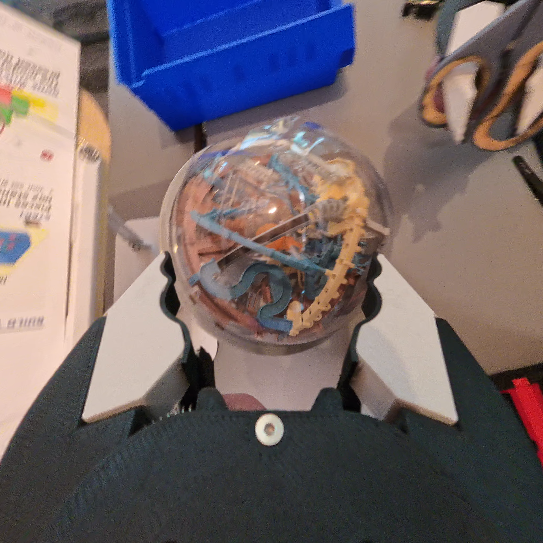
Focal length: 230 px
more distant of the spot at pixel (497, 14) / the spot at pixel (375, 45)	spot at pixel (375, 45)
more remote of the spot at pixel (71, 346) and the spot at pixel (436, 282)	spot at pixel (436, 282)
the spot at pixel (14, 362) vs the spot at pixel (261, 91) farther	spot at pixel (261, 91)
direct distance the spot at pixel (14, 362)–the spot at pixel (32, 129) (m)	0.171
